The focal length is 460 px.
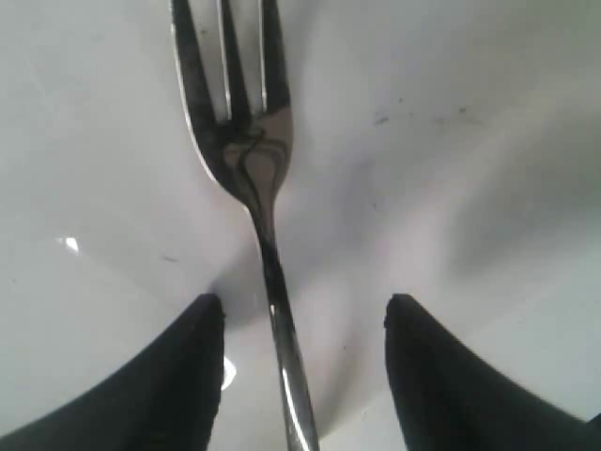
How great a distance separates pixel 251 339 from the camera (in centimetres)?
13.0

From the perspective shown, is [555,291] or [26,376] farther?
[555,291]

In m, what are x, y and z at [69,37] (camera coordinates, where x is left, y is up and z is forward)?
(0.043, 0.031, 0.088)

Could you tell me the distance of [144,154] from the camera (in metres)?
0.10

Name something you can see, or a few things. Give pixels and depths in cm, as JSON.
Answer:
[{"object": "steel fork", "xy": [249, 150], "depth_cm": 10.5}]

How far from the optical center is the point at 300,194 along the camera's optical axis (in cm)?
11.5

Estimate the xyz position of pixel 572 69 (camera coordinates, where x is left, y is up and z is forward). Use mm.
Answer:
(-70, 34, 119)

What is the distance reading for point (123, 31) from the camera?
0.295ft

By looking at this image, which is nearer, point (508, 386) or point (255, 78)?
point (508, 386)

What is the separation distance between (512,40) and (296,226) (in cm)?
7.0

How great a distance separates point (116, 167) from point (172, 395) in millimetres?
49

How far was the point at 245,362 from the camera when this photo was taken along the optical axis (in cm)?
13.2

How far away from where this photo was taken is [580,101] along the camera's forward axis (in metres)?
0.12

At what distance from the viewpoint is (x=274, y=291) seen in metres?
0.12

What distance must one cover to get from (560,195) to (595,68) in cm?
4.0

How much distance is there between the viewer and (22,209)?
98mm

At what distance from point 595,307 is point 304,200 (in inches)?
5.24

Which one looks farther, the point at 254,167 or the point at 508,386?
the point at 254,167
